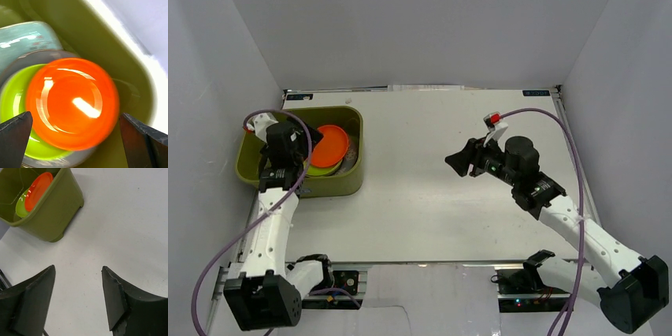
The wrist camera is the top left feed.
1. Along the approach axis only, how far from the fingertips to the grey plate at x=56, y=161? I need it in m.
0.007 m
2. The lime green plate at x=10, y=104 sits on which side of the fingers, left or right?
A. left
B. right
A
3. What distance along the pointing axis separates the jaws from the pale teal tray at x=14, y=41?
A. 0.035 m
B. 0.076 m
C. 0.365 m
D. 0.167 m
D
